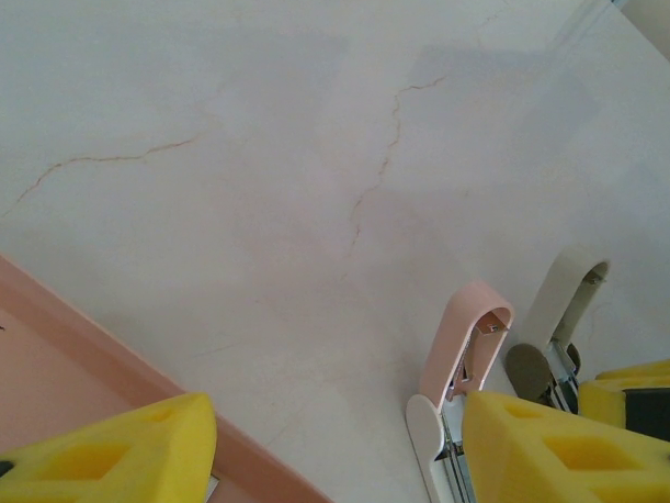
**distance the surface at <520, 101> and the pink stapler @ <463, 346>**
roughly 30.6 cm

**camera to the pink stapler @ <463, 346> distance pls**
16.4 cm, roughly.

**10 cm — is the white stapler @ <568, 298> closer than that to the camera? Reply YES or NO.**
NO

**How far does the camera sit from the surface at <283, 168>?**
Estimated at 25.6 cm.

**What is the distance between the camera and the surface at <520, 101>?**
38.8 cm or so.

